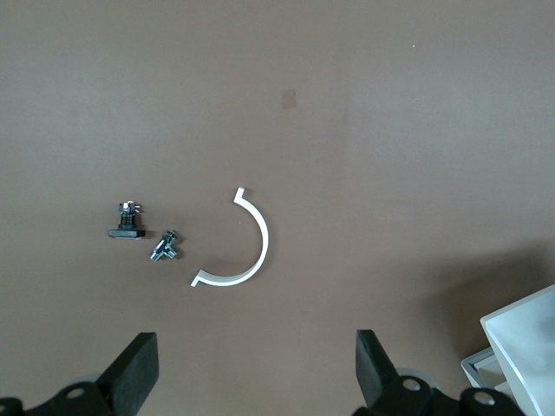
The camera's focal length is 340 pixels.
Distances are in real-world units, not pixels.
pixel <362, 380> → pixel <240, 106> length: 19.4 inches.
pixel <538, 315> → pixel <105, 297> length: 27.2 inches.
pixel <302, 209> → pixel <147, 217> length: 10.7 inches.
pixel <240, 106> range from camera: 21.8 inches.
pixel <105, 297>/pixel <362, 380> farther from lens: Pixel <105, 297>.
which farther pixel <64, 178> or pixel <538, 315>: Pixel <64, 178>.
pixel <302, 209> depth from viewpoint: 22.8 inches.
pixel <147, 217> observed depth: 23.3 inches.
